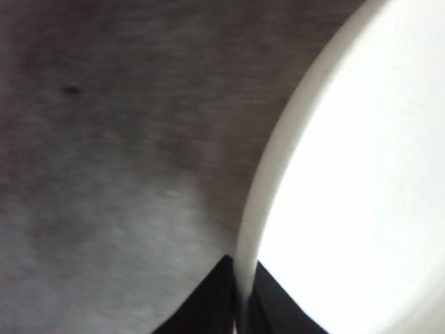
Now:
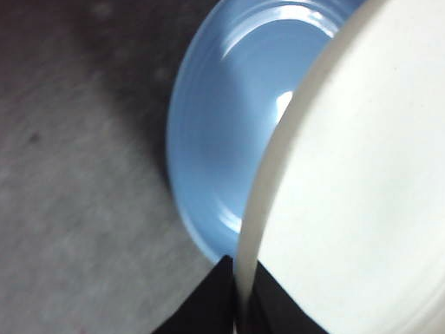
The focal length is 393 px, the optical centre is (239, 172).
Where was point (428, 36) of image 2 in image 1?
out of view
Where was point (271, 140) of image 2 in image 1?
moved
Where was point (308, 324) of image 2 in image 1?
on the gripper
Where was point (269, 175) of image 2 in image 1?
moved
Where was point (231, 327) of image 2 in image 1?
on the gripper
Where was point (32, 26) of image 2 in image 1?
out of view
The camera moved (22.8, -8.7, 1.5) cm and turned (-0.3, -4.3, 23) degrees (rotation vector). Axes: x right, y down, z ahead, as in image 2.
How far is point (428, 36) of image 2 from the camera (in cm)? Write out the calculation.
In image 1: out of view, so can't triangulate
Depth ≈ 11.9 cm
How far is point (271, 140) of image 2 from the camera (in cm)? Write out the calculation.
In image 1: it moved, so can't triangulate
Depth ≈ 8.6 cm
